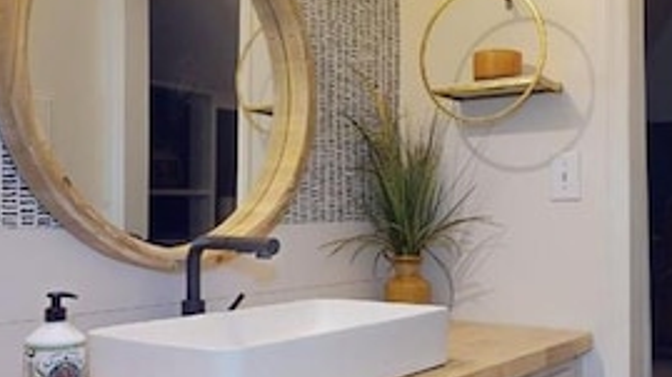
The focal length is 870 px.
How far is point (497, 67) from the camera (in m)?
2.188
